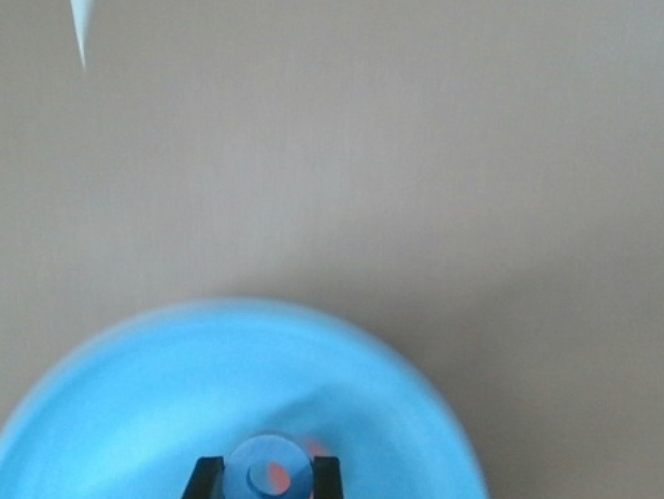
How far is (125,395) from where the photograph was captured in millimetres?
217

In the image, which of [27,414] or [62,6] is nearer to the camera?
[27,414]

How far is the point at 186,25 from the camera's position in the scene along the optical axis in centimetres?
23.6

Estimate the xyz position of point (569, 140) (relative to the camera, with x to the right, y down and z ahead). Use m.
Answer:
(0.101, -0.046, 0.251)

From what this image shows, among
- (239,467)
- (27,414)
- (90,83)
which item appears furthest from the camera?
(90,83)

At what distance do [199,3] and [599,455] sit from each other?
0.837ft

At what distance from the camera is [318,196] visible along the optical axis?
0.783 ft

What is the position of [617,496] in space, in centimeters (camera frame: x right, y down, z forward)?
(12.3, 10.6, 24.5)

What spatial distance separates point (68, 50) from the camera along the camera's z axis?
231 millimetres

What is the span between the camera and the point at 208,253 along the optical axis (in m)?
0.23

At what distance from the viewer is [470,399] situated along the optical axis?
0.24 meters

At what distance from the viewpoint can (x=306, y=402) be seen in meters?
0.23

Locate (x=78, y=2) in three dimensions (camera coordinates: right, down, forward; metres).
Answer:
(-0.104, -0.102, 0.232)

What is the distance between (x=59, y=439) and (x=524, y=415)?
190mm

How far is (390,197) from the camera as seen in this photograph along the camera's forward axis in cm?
24.2

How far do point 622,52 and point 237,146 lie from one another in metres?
0.17

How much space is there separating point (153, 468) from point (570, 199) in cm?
20.7

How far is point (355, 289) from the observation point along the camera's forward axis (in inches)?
9.38

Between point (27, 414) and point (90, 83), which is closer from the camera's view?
point (27, 414)

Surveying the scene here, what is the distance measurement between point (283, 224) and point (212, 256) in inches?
1.26

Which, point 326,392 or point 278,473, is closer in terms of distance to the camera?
point 278,473

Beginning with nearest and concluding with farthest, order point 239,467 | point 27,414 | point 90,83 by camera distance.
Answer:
point 239,467, point 27,414, point 90,83

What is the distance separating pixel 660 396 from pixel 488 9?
18.2 cm
